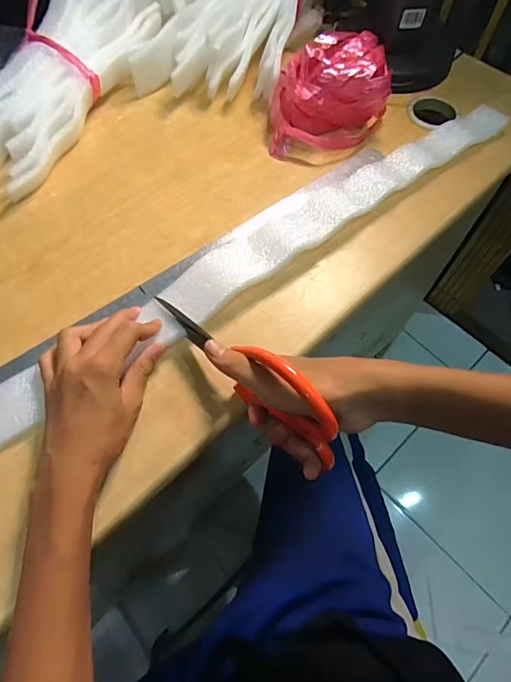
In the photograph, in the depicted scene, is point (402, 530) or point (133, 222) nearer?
point (133, 222)

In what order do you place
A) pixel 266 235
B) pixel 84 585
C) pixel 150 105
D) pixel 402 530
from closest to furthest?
1. pixel 84 585
2. pixel 266 235
3. pixel 150 105
4. pixel 402 530

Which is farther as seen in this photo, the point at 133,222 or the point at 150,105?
the point at 150,105

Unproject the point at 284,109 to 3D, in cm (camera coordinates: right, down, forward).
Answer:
(3.4, -27.1, 50.0)

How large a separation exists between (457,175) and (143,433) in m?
0.449

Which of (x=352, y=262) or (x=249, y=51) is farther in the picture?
(x=249, y=51)

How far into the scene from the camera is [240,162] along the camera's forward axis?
1.662 ft

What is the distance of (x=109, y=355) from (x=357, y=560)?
387mm

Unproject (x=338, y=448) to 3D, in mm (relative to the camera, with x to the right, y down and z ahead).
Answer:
(125, 162, 642)

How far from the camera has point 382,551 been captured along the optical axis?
0.542m

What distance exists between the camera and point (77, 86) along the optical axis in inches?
19.25

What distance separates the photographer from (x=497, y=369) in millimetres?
1262

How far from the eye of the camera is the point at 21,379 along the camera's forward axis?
36.0 centimetres

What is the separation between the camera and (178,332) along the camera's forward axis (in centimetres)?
38.0

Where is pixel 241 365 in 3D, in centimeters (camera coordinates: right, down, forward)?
(-0.9, 1.7, 29.4)

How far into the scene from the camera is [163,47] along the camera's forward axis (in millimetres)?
524

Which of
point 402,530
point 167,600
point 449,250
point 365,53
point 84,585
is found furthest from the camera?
point 402,530

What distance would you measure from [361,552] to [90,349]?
0.403 metres

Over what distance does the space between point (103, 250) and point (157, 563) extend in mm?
723

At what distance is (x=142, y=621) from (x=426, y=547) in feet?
2.130

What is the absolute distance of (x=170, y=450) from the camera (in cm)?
34.8

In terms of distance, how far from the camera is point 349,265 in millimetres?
439

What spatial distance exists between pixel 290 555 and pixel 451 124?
56.7cm
